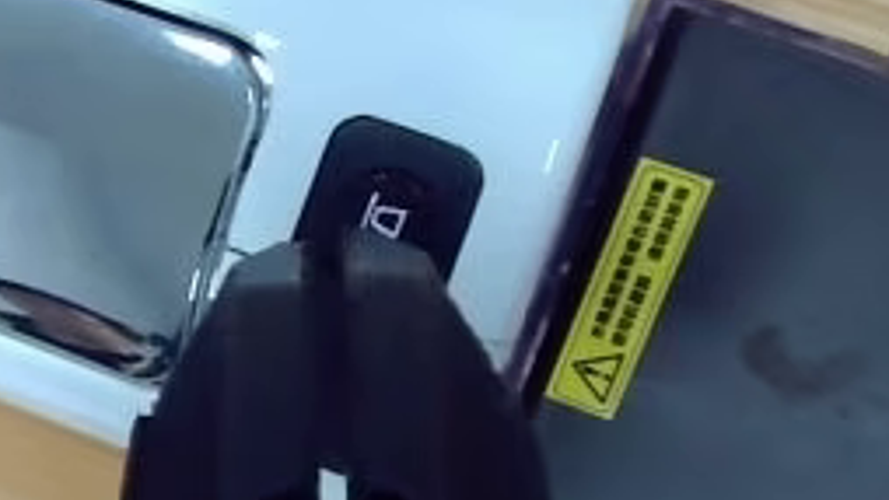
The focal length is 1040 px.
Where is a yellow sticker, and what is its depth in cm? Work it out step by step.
Pixel: (663, 201)
Edge pixels: (578, 407), (678, 168)
Size in pixels = sqrt((678 - 578)^2 + (407 - 168)^2) = 259 px
True size: about 4.4 cm
Distance = focal length * true size / size in pixels = 1040 * 4.4 / 259 = 17.7 cm
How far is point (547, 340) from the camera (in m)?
0.182
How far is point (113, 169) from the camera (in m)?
0.138
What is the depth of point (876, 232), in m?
0.166
